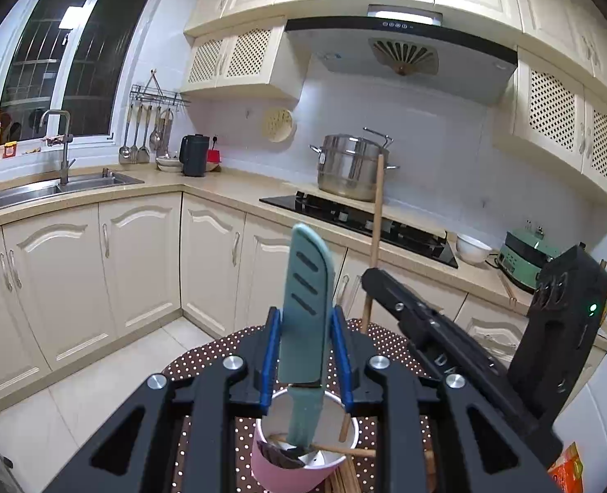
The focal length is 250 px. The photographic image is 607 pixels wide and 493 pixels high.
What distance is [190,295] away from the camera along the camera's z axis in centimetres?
119.0

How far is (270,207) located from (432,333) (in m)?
0.779

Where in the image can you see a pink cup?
(281, 475)

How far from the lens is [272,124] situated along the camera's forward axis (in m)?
1.306

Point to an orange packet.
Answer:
(566,472)

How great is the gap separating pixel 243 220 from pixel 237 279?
0.823 ft

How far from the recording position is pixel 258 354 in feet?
0.302

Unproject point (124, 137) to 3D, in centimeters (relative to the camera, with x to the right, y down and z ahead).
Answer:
(-105.4, -64.8, 110.7)

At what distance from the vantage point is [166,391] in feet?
0.218

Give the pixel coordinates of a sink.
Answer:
(55, 188)

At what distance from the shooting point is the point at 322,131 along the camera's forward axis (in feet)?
4.007

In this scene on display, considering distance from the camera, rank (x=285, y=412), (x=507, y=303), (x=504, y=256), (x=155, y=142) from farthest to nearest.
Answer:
1. (x=155, y=142)
2. (x=504, y=256)
3. (x=507, y=303)
4. (x=285, y=412)

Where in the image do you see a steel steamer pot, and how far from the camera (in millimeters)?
(348, 169), 895 millimeters

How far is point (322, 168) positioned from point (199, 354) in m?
0.811

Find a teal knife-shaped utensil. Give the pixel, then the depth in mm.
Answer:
(306, 281), 119 mm

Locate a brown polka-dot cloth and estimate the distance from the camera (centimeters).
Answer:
(203, 357), 32.2 centimeters

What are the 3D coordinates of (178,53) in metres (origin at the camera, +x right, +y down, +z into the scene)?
(-0.803, -1.243, 1.114)

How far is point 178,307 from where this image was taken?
4.053 ft

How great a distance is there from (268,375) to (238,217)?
0.870 meters

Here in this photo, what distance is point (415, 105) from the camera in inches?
38.81

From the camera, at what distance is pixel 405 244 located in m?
0.763

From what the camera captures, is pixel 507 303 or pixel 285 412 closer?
pixel 285 412

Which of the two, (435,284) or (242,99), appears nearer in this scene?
(435,284)
